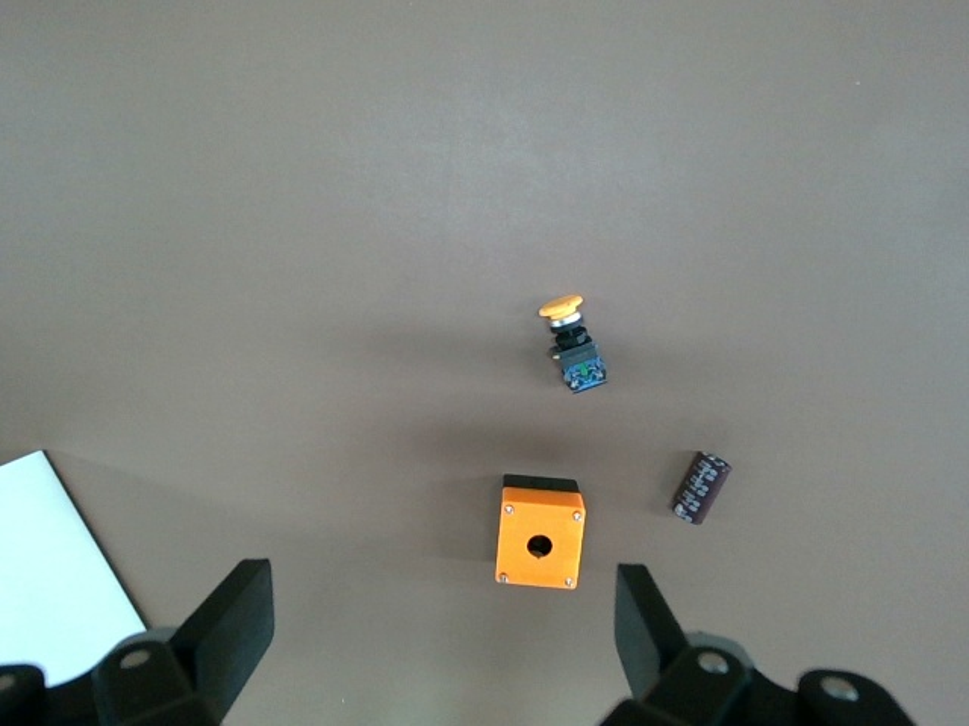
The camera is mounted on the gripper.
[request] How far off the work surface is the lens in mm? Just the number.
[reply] 527
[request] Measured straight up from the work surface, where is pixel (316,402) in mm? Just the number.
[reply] 0
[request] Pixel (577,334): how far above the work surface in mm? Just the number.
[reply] 25
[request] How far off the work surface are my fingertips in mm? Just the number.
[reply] 380
